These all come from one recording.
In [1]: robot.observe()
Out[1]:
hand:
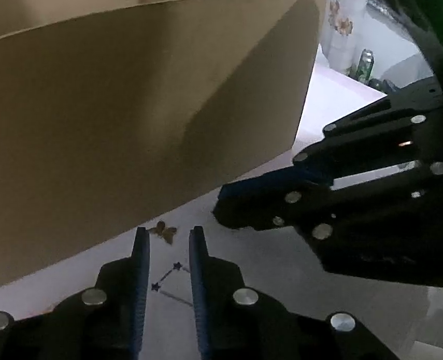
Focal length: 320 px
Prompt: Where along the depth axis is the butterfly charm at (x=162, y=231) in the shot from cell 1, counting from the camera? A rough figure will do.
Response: approx. 159 mm

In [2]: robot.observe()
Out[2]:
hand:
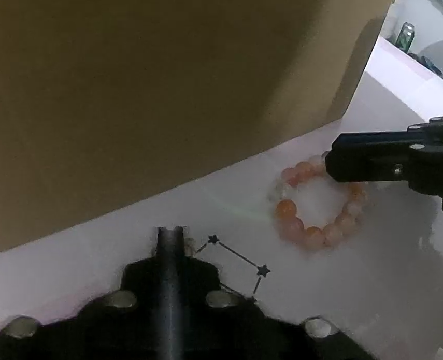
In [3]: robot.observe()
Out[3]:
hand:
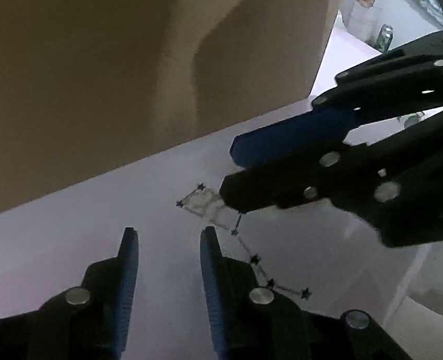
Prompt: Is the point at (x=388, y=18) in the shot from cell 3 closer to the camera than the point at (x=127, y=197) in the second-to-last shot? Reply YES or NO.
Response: NO

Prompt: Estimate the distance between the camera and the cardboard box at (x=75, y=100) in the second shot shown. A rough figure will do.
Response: approx. 86 mm

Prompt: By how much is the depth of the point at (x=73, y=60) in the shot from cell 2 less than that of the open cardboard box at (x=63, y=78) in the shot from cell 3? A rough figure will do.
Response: 30 mm

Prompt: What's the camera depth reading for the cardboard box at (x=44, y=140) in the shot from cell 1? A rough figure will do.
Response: approx. 93 mm

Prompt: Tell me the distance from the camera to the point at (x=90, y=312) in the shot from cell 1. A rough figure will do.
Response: approx. 69 mm

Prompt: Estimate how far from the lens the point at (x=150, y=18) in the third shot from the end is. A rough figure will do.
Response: approx. 90 mm

